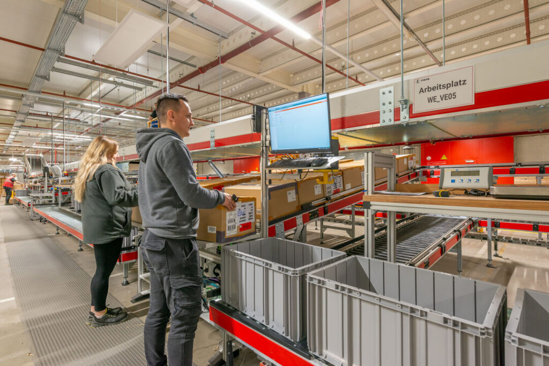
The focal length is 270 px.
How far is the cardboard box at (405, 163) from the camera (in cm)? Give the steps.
Edges: (397, 155), (397, 174)
Actual span ≈ 28.7 cm
Span in the image = 174 - 155 = 19 px
Distance from the camera = focal length · actual span / span in the image = 270 · 28.7 / 19 = 407.8 cm
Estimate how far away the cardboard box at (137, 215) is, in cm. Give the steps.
Edges: (135, 206), (139, 223)
Actual span ≈ 19.2 cm
Span in the image = √((139 - 135)² + (223 - 206)²) = 17 px
Distance from the camera = focal length · actual span / span in the image = 270 · 19.2 / 17 = 304.9 cm
